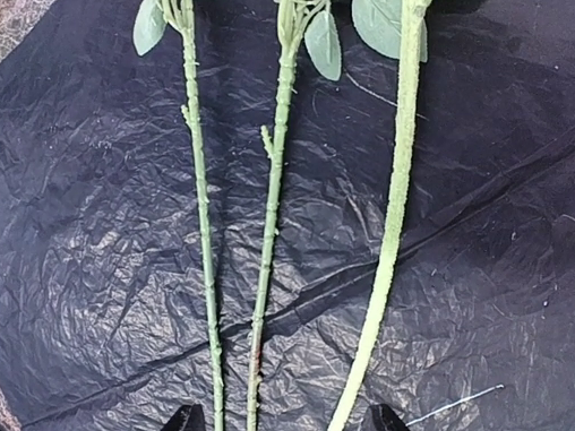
Estimate the true distance between the spot at pixel [485, 226] and the spot at pixel [189, 82]. Give it in centimetres. 15.3 cm
Let me know the depth of the spot at pixel [189, 82]. Give it in centimetres. 17.4 cm
Estimate the distance from the camera to the spot at pixel [160, 13]. Give it in centimetres. 17.0 cm
